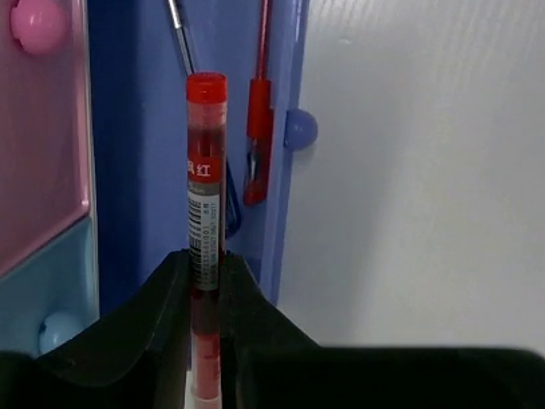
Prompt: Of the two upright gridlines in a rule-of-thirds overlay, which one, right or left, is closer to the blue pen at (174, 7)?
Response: left

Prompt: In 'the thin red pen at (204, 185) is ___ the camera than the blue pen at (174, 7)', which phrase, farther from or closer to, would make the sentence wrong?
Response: farther from

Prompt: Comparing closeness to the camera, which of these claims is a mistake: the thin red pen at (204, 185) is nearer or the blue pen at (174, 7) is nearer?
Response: the blue pen is nearer

